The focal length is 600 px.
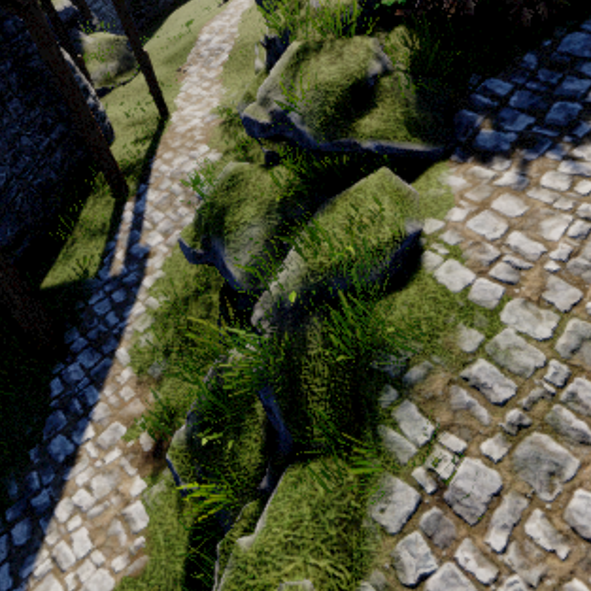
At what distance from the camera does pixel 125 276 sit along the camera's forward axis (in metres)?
10.4

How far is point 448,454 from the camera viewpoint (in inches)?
183

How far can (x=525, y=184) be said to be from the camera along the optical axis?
5989mm

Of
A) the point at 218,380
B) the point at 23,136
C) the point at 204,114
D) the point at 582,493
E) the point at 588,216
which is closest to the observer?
the point at 582,493

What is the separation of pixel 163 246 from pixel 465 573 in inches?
308

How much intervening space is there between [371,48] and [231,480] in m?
5.48

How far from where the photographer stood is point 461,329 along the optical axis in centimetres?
514

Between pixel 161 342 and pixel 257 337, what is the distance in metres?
3.69

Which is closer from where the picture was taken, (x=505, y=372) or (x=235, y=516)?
(x=505, y=372)

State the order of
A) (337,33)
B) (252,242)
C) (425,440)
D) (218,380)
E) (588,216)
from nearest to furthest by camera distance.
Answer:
(425,440) → (588,216) → (218,380) → (252,242) → (337,33)

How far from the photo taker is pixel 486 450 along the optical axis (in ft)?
15.1

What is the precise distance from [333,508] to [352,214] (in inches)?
116

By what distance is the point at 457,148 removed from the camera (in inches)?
266

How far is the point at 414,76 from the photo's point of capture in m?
7.35

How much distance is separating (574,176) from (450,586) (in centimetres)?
383

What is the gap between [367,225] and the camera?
594 cm

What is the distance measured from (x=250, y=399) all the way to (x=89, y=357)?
13.4 feet

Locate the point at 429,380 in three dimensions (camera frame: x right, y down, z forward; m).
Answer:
(1.05, 0.64, 4.98)

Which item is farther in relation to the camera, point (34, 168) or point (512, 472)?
point (34, 168)

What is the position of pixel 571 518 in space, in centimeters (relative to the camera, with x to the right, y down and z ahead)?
(179, 143, 425)

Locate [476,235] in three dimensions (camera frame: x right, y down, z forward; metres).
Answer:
(1.67, -0.59, 5.69)

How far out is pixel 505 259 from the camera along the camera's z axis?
546 cm

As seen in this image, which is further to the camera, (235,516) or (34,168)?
(34,168)
